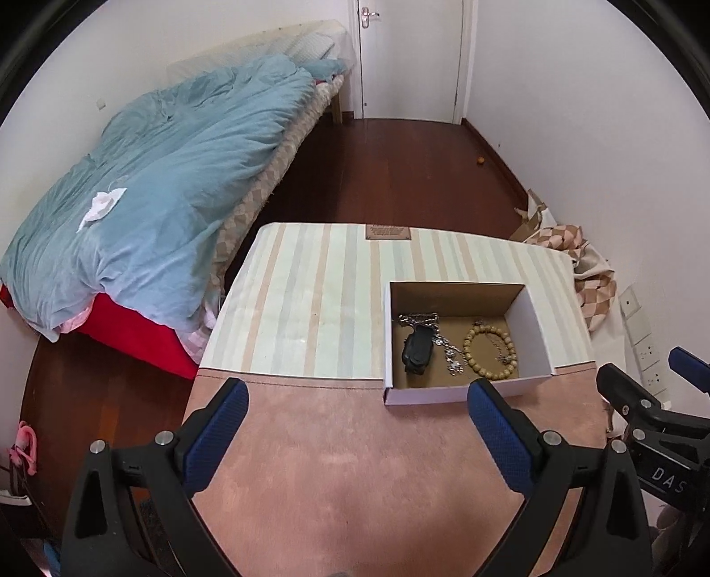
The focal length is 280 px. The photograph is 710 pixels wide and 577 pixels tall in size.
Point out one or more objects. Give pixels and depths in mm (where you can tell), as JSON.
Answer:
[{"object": "white door", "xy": [412, 56]}, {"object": "bed", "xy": [175, 177], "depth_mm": 357}]

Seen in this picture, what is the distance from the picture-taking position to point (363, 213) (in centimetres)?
120.5

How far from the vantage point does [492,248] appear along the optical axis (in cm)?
42.4

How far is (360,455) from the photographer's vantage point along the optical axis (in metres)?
0.25

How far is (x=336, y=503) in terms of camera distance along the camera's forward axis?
0.22 metres

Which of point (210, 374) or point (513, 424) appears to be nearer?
point (513, 424)

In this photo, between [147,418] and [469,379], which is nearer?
[469,379]

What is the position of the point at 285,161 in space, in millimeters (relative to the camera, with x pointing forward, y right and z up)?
(710, -200, 366)

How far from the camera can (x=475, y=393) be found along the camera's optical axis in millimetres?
100

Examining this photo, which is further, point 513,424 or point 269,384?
point 269,384

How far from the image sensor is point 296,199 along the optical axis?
1.29 m

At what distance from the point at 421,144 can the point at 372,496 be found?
1.96m

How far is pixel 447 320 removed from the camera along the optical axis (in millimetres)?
342

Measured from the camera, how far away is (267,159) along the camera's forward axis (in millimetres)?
595

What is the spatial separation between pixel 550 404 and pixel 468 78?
95.29 inches

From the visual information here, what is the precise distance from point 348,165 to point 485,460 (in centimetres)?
155.7

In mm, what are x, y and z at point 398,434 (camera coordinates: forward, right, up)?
(262, 47, -157)

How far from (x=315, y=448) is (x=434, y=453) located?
0.424ft
